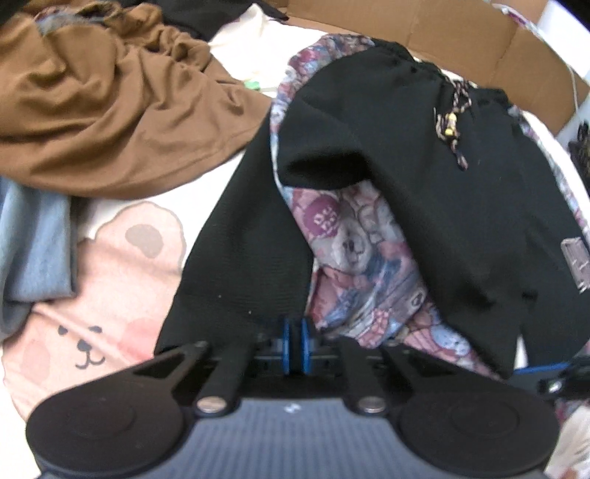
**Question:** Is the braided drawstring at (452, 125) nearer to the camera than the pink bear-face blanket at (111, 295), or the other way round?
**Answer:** That would be the pink bear-face blanket.

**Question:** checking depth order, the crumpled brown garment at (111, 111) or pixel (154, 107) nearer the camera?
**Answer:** The crumpled brown garment at (111, 111) is closer.

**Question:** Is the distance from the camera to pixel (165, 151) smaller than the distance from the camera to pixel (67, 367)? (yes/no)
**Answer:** No.

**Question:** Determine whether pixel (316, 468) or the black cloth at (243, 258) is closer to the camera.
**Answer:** Pixel (316, 468) is nearer the lens.

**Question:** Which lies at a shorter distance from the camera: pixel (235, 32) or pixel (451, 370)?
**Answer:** Pixel (451, 370) is nearer.

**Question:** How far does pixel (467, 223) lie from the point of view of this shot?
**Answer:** About 7.5 inches from the camera.

